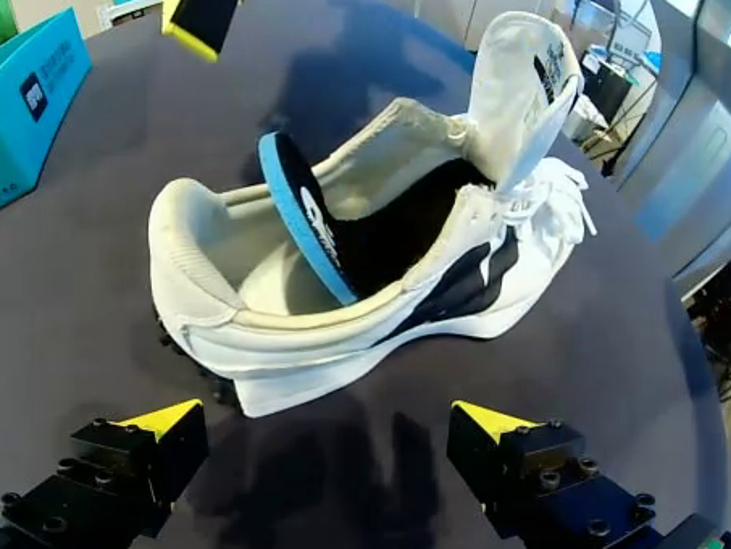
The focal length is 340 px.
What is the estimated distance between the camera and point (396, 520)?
0.493 ft

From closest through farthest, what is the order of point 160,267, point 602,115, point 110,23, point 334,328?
point 160,267
point 334,328
point 110,23
point 602,115

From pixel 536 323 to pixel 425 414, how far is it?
108 mm

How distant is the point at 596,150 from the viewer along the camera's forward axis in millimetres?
1863

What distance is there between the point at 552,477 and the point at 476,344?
6.21 inches

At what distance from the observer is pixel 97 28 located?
40.22 inches

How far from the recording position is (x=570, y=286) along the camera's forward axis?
9.70 inches

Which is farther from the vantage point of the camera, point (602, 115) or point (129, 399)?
point (602, 115)

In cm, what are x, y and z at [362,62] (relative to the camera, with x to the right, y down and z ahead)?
(0.3, -28.3, 39.4)

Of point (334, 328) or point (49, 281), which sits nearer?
point (334, 328)

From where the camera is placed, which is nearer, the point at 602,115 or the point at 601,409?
the point at 601,409

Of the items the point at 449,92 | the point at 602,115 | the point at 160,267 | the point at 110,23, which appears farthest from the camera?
the point at 602,115

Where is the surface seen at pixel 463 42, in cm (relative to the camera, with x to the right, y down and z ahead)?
(78.2, -171.5, 204.8)

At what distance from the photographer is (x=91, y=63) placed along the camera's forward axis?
37.1cm

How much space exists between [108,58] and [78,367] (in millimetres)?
575

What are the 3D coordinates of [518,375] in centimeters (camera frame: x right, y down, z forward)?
(10.3, 6.6, 20.3)

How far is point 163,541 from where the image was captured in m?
0.120

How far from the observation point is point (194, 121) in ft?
0.964

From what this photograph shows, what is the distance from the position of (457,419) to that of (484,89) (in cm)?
13.6

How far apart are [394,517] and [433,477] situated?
3.2 cm

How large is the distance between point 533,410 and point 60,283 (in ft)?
1.164

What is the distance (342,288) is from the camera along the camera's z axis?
11.7 centimetres

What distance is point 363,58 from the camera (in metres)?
0.401
